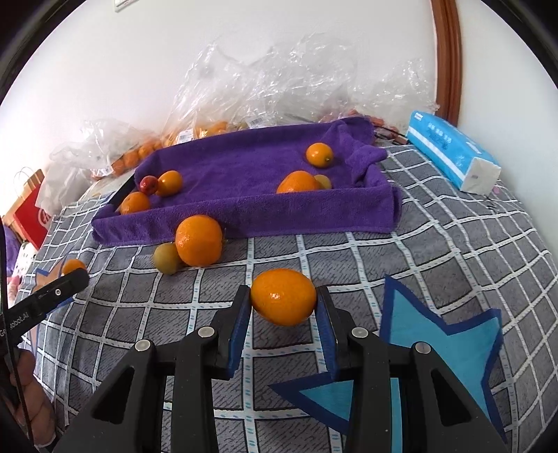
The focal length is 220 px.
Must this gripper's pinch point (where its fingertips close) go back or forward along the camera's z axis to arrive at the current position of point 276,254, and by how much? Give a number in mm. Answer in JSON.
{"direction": "forward", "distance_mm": 45}

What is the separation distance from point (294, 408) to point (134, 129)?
21.66 inches

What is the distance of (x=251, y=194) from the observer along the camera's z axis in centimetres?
22.9

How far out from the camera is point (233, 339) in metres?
0.075

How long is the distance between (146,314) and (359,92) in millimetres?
504

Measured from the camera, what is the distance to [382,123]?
0.332 meters

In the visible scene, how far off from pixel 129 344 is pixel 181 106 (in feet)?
1.456

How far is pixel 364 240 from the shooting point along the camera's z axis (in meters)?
0.170

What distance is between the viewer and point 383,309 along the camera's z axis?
0.412ft

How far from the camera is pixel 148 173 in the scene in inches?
11.05

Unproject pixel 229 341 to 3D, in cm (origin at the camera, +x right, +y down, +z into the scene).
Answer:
(-2.0, 3.9, 7.3)

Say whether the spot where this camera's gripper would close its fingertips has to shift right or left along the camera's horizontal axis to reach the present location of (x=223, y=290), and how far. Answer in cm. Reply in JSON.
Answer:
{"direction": "left", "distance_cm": 4.5}

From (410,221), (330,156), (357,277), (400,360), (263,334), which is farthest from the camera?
(330,156)

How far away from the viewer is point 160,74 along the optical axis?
341 mm

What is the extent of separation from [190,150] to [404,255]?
34.3cm

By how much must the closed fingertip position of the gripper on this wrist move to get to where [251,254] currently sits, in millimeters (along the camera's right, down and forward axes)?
(-27, -22, 47)

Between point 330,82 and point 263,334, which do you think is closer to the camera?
point 263,334

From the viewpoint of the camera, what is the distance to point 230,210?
171mm

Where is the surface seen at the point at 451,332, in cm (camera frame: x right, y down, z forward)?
(11.2, 6.3, 9.9)

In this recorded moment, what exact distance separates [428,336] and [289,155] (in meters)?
0.268

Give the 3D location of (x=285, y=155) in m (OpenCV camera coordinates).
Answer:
(0.003, -0.115, 0.289)

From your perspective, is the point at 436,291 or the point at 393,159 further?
the point at 393,159

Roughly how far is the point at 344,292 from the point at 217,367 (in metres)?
0.102

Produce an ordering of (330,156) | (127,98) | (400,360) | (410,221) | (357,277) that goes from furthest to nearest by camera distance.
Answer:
(127,98)
(330,156)
(410,221)
(357,277)
(400,360)

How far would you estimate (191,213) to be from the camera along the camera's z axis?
173 millimetres

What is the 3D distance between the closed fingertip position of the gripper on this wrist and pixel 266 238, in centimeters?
6.9

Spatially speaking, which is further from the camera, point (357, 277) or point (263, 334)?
point (357, 277)
